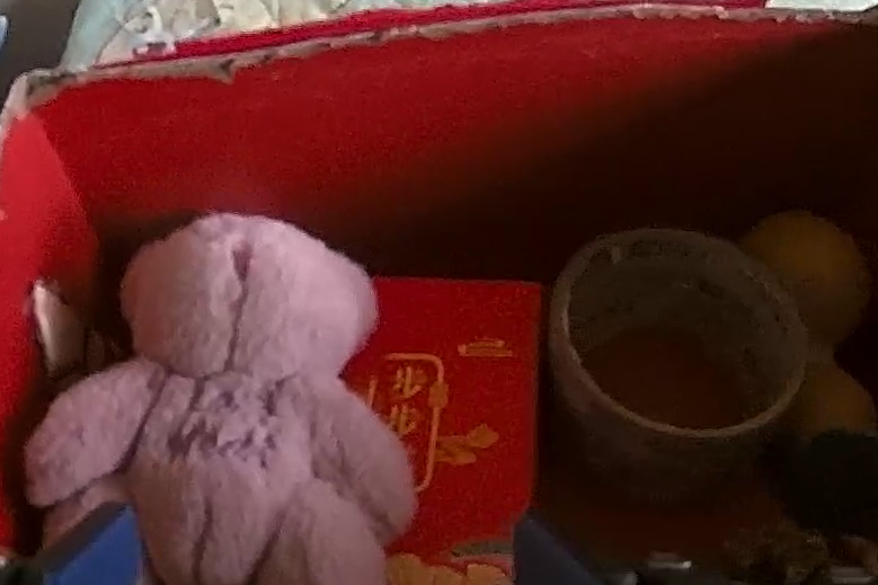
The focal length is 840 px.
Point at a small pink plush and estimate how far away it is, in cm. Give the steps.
Pixel: (272, 494)
Endpoints: (25, 467), (412, 484)
Span in the image = sqrt((412 - 25)^2 + (484 - 467)^2) = 387 px
Real span ≈ 9.9 cm
Distance from the camera = focal length * real span / span in the image = 840 * 9.9 / 387 = 21.5 cm
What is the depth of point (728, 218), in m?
0.284
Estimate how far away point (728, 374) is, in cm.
27.4
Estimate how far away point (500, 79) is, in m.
0.243
